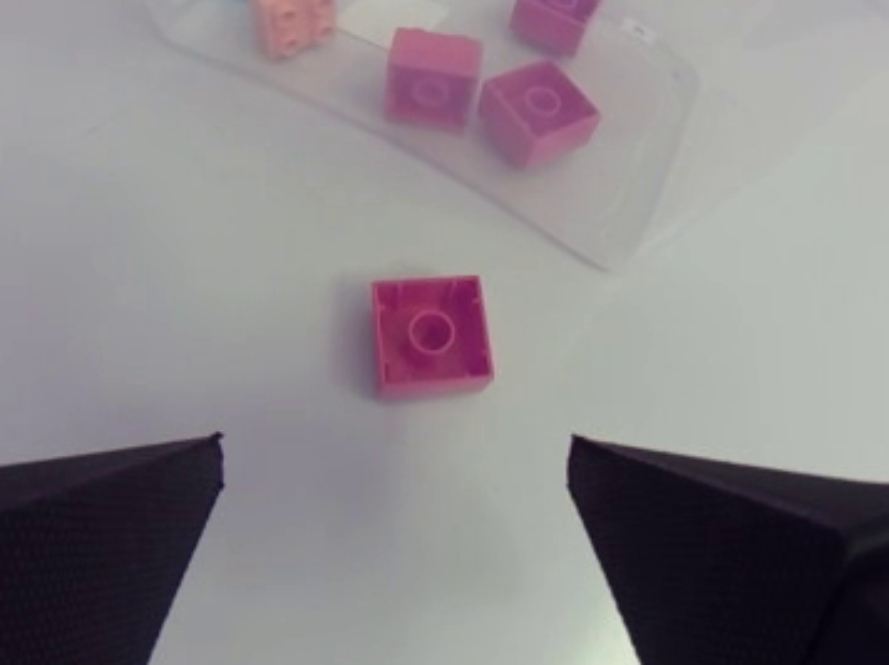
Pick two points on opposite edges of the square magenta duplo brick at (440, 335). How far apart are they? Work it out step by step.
Physical size ≈ 3.3 cm
Edges: (376, 340), (488, 332)
Size in the image = sqrt((488 - 376)^2 + (340 - 332)^2) = 112 px
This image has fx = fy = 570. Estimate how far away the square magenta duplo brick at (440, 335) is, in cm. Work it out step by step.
Depth = focal length * physical size / size in the image = 570 * 3.3 / 112 = 16.8 cm
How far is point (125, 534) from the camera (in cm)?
6.8
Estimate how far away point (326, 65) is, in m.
0.218
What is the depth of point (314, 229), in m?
0.192
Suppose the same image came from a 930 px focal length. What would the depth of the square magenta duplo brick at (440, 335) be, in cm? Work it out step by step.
Depth = focal length * physical size / size in the image = 930 * 3.3 / 112 = 27.4 cm
